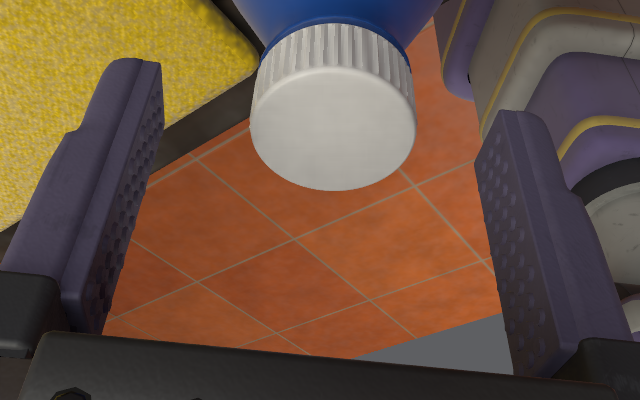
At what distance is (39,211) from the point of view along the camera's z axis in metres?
0.091

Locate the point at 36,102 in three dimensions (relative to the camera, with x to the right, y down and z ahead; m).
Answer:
(-0.202, -0.070, 0.432)

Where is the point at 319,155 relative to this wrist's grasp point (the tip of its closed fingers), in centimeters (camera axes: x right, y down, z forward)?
(-0.2, 0.8, 0.5)

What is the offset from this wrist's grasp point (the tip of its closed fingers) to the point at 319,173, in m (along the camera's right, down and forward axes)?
(-0.002, 0.012, 0.009)

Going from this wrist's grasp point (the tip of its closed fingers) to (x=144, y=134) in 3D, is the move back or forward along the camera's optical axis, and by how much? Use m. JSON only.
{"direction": "back", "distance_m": 0.020}

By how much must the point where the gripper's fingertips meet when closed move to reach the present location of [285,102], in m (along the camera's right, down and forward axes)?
(-0.009, -0.002, -0.006)

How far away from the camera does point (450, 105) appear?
1542mm

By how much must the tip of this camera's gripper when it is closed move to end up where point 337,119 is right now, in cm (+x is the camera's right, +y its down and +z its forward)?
(0.2, 0.1, -0.3)

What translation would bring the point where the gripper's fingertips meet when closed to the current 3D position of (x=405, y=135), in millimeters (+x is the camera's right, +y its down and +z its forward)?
(16, 4, 0)

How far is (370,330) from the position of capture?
2419 millimetres

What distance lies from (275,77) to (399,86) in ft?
0.082

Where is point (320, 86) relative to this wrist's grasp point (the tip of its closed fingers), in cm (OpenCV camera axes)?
(-0.2, -0.4, -0.9)

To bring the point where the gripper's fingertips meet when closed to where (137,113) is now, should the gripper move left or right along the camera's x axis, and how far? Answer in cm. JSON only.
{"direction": "left", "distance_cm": 3.5}

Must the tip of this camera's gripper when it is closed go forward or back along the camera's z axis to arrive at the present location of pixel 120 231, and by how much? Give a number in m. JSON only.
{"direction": "back", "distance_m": 0.027}

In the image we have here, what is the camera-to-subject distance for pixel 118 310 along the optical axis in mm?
2362

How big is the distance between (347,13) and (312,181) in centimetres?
3.8

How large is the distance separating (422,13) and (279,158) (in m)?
0.061

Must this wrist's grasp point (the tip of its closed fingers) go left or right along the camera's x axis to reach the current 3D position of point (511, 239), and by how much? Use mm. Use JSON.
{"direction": "right", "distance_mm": 34}

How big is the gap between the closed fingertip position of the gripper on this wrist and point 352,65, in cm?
1.5

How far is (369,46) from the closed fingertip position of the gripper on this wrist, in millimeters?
17
